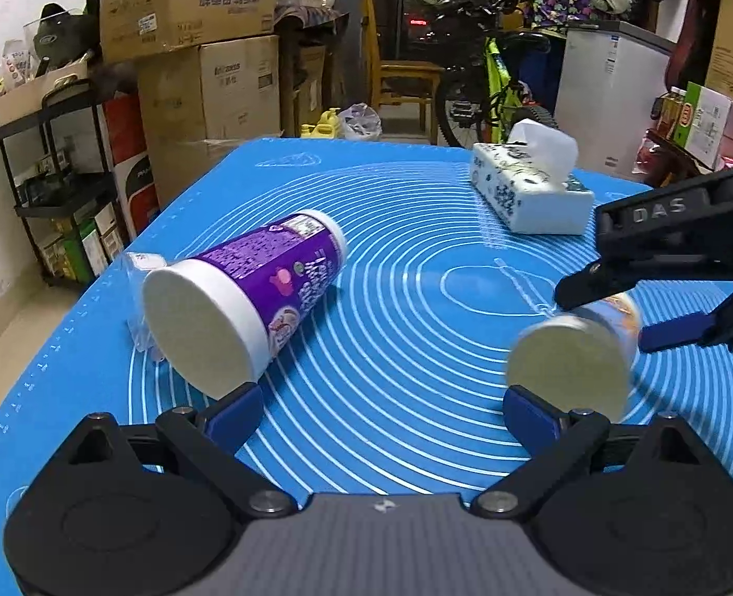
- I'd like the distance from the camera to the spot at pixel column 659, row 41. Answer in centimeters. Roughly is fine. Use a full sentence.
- From the lens, the spot at pixel column 659, row 41 is about 84 cm away.
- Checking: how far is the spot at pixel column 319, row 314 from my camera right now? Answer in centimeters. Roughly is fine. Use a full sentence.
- The spot at pixel column 319, row 314 sits 25 cm from the camera.
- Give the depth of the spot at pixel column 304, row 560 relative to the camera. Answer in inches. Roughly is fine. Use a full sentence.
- The range from the camera to the spot at pixel column 304, row 560 is 2 in.
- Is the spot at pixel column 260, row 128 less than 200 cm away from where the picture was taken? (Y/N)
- Y
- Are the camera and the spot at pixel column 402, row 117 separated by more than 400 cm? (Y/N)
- N
